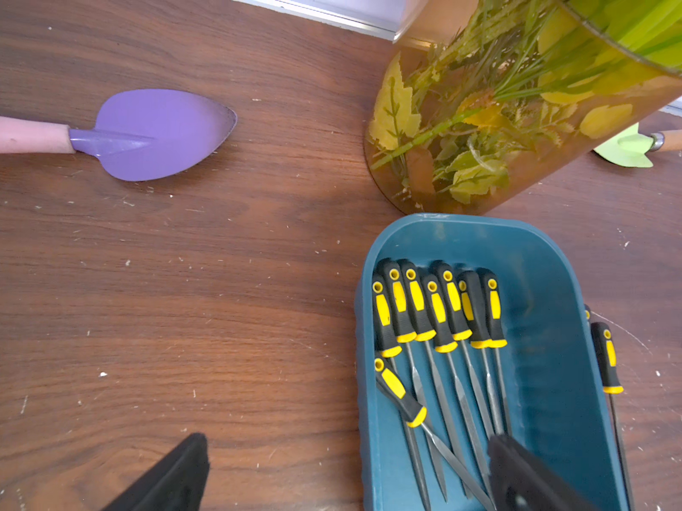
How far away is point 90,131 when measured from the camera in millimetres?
221

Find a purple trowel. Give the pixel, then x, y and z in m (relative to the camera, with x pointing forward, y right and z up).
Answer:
(164, 132), at (0.234, -0.138, 0.090)

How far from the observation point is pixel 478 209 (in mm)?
258

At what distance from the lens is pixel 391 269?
0.228 m

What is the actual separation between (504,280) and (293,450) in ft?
0.708

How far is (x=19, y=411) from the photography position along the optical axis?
0.170m

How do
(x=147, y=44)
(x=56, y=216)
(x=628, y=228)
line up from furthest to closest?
(x=628, y=228)
(x=147, y=44)
(x=56, y=216)

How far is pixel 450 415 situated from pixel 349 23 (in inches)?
15.36

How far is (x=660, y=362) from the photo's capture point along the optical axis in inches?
11.77

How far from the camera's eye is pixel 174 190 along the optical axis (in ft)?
0.759

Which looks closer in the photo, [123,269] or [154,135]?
[123,269]

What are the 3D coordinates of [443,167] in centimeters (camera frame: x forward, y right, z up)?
(22.4, 7.9, 6.2)

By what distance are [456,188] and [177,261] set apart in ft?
0.732

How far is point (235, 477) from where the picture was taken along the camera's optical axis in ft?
0.600

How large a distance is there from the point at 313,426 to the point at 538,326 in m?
0.192

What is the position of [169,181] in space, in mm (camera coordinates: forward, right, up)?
(233, -135, 54)

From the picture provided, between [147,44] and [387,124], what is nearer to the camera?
[387,124]

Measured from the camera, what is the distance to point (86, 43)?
254 millimetres
